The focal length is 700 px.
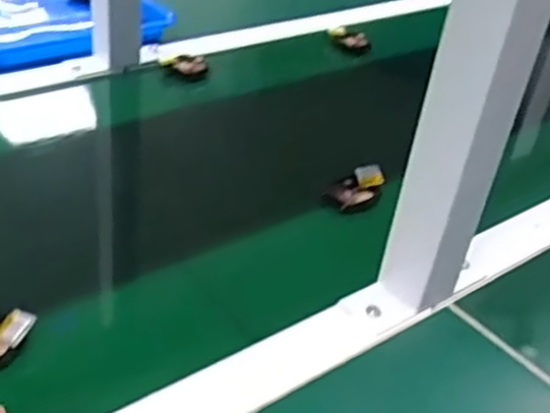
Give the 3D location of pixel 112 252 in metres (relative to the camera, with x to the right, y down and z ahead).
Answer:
(-0.210, 0.060, 0.900)

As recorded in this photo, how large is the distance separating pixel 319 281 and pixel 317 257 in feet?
0.081

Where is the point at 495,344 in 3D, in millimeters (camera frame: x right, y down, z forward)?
(148, 93, 480)

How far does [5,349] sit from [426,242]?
0.893ft

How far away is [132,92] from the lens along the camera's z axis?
78.7 centimetres

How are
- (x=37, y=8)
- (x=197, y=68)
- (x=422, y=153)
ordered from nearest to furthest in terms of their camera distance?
(x=422, y=153) → (x=197, y=68) → (x=37, y=8)

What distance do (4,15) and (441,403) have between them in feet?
2.467

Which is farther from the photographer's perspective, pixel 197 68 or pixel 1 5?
pixel 1 5

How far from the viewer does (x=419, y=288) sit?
48.3cm

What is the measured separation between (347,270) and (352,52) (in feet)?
1.116

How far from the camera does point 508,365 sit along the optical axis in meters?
0.468

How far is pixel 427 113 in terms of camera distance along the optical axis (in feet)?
1.422

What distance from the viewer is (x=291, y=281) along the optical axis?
2.367ft

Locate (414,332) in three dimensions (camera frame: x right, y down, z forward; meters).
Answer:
(0.097, 0.087, 0.493)

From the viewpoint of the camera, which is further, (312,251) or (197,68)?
(197,68)

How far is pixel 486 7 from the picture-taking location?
0.383 m

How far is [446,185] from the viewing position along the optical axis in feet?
1.442

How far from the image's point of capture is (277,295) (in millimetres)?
735

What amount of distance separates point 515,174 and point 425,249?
127.4 cm

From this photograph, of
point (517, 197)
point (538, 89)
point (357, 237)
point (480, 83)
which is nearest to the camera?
point (480, 83)

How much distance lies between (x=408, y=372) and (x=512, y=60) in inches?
8.24

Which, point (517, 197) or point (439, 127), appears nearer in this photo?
point (439, 127)

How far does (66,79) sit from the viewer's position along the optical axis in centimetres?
73.2
